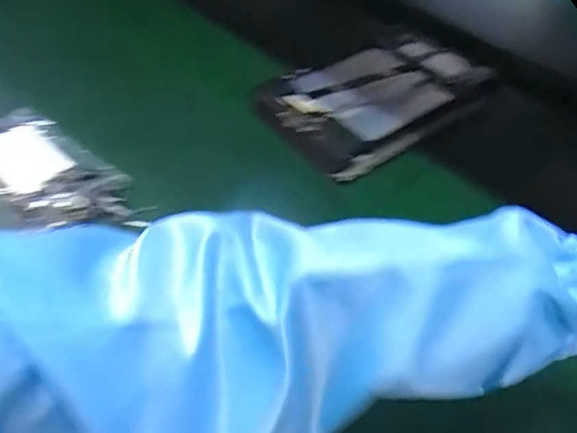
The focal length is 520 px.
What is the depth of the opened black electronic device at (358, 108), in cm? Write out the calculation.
Edge pixels: (253, 107), (494, 72)
True size ~ 27.2 cm
Size in pixels = sqrt((494 - 253)**2 + (107 - 72)**2) = 244 px
Depth = focal length * true size / size in pixels = 520 * 27.2 / 244 = 58.0 cm
